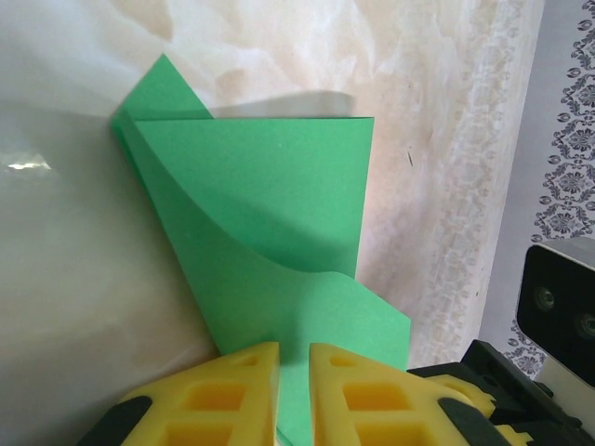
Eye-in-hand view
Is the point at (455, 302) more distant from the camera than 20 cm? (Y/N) Y
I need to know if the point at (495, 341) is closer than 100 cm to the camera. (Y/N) Y
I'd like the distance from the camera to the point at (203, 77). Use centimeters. 6.8 cm or so.
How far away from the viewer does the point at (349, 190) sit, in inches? About 4.5 in.
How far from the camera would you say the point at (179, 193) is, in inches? Its depth is about 2.6 in.
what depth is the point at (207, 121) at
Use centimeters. It's roughly 6.8 cm from the lens.
